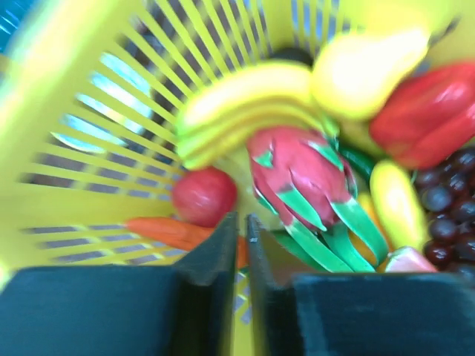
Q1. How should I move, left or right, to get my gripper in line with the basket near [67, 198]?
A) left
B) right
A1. A)

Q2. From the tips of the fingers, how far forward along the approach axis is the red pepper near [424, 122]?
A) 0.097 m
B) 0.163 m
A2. A)

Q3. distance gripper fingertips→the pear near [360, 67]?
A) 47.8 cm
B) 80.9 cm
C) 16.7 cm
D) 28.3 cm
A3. C)

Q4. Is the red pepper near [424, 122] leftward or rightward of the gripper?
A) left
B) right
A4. B)

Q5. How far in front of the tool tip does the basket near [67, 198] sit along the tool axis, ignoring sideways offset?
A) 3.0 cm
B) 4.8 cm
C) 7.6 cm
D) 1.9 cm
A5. B)

